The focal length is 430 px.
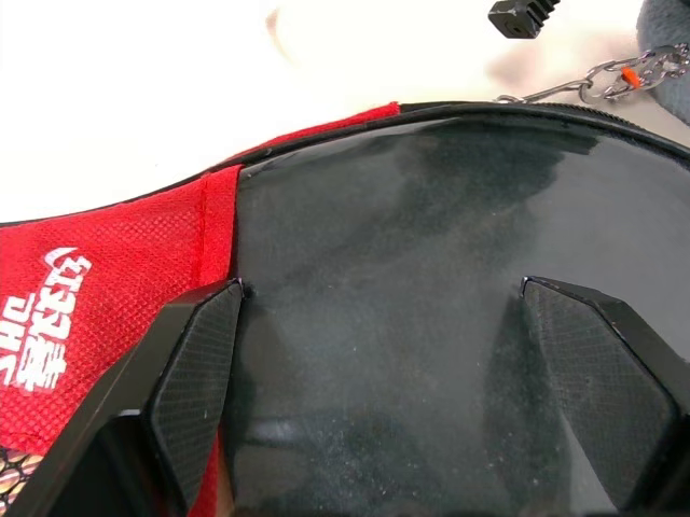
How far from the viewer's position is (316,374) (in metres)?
0.097

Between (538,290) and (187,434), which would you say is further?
(538,290)

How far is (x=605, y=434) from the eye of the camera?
7.3 cm

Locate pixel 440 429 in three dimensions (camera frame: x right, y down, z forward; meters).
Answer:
(0.022, 0.038, 0.093)

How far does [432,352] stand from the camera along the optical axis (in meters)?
0.100

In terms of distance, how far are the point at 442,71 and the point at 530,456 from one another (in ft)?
0.449

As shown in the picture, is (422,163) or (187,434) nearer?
(187,434)

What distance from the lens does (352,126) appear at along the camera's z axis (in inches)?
4.88

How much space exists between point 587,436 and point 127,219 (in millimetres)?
109

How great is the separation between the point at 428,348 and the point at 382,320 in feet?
0.042

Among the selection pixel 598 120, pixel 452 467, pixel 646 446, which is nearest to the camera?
pixel 646 446

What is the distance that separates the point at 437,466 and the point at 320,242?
5.8 cm

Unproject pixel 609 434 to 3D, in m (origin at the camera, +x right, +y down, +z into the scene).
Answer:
(0.046, 0.030, 0.072)

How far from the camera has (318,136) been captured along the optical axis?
12.2 centimetres

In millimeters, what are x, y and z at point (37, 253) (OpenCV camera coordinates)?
(-74, -1, 104)

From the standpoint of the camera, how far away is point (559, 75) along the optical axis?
0.164 meters

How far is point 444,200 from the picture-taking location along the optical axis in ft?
0.383

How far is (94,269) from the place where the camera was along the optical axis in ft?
0.337

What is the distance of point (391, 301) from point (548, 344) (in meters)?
0.036

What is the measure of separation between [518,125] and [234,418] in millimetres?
112

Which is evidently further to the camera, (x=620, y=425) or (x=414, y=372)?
(x=414, y=372)

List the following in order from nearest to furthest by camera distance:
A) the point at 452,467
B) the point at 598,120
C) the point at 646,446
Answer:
the point at 646,446, the point at 452,467, the point at 598,120

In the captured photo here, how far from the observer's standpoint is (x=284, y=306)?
0.337 ft
